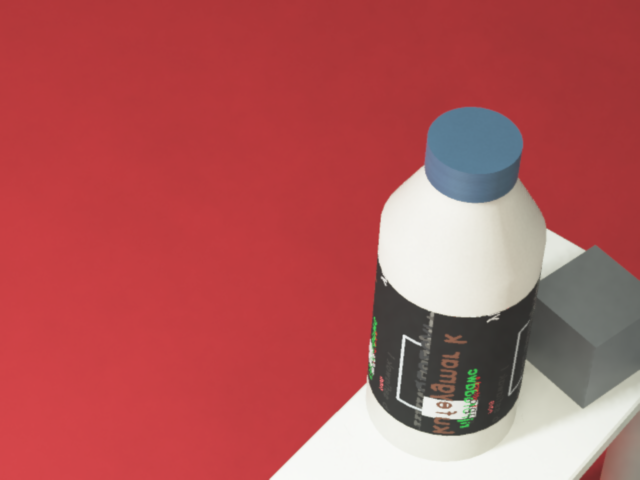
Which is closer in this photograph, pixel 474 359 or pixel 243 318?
pixel 474 359

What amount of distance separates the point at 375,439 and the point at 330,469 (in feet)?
0.069

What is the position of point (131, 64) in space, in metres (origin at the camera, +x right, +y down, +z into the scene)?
(-0.107, -0.100, 1.156)

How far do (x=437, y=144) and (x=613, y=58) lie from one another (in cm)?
56.2

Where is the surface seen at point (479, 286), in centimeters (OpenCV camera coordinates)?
(5.1, 1.5, 64.7)

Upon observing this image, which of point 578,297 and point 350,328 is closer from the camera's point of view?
point 578,297

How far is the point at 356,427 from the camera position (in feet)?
2.372

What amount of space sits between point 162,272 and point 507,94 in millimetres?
235

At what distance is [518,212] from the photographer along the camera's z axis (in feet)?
2.124

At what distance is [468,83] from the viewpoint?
1.156m

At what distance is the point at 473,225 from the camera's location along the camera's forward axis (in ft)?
2.100

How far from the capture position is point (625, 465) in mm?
791

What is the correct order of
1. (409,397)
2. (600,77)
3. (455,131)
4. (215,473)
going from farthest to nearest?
(600,77), (215,473), (409,397), (455,131)

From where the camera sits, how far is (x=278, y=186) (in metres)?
1.095

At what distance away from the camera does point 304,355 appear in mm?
1016

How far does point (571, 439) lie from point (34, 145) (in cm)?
47.3

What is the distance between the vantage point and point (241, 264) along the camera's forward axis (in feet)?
3.464

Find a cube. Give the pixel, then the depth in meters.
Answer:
(587, 326), 0.713 meters
